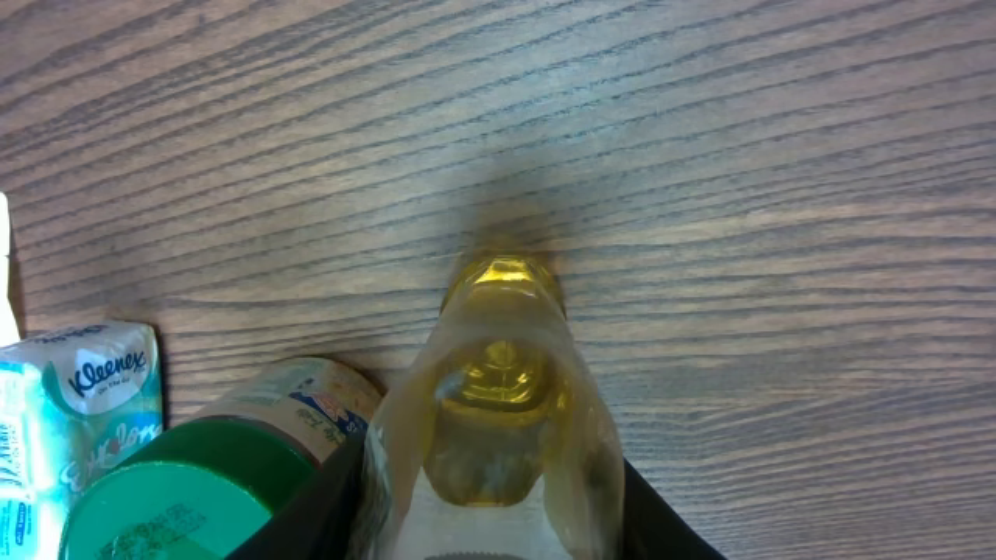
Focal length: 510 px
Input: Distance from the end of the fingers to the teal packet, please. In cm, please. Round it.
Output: The gap from the gripper tips to the teal packet is around 16 centimetres.
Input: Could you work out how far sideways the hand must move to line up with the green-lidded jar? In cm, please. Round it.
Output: The lateral move that lines the hand up with the green-lidded jar is 8 centimetres left.
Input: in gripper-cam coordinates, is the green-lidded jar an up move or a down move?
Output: To point straight at the green-lidded jar, the robot's hand shifts in its camera picture down.
